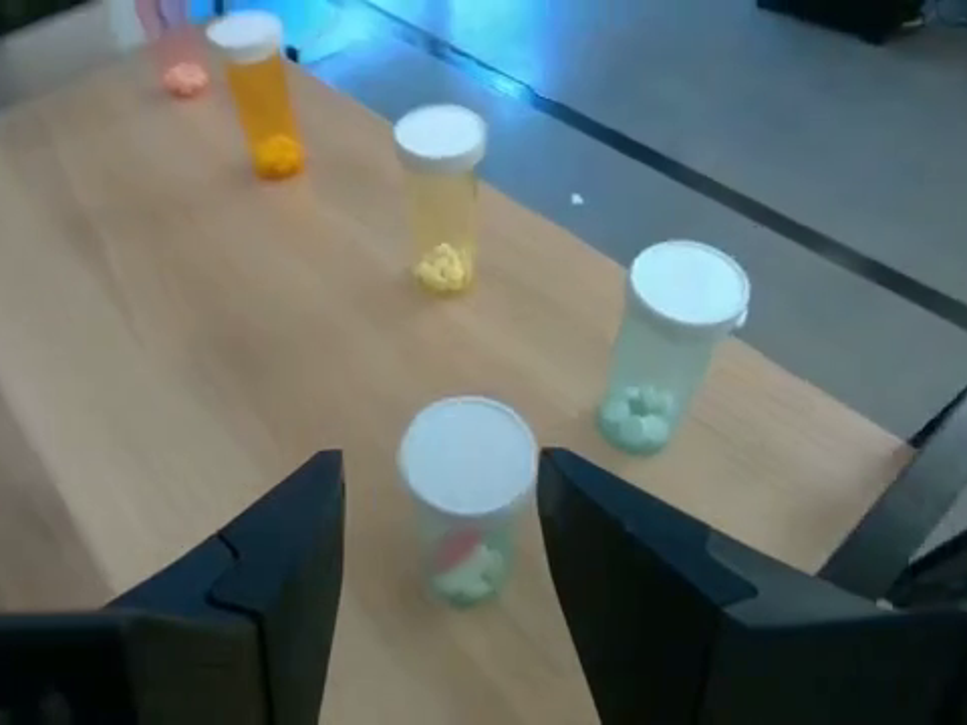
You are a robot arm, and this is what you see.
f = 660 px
what sideways move puts the gripper in line with the orange bottle at (258, 91), in cm? Reply in plain English.

The lateral offset of the orange bottle at (258, 91) from the gripper fingertips is 6.2 centimeters to the left.

Give the along-axis distance from the fingertip plane to the orange bottle at (258, 91). Measure in cm. Reply in plain English.

The along-axis distance from the fingertips to the orange bottle at (258, 91) works out to 18.0 centimeters.

Robot, how far are your fingertips from the yellow bottle at (436, 192), in cm? Reply in plain English.

Measured at the fingertips, my distance to the yellow bottle at (436, 192) is 11.5 centimeters.

How far vertically does the orange bottle at (258, 91) sit from the gripper's forward line, in the gripper's own frame, in cm? Reply in plain English.

In the eye-in-hand camera, the up/down gap between the gripper's aim and the orange bottle at (258, 91) is 6.6 centimeters up.

What direction, left or right, puts the gripper in line with the pale green bottle at (663, 345)? Reply in plain English.

To center on the pale green bottle at (663, 345), the arm must translate right.

How far does the hand have to reach forward to get level with the pale green bottle at (663, 345), in cm? Reply in plain English.

The forward offset of the pale green bottle at (663, 345) from the gripper's fingertips along the gripper's axis is 5.0 centimeters.

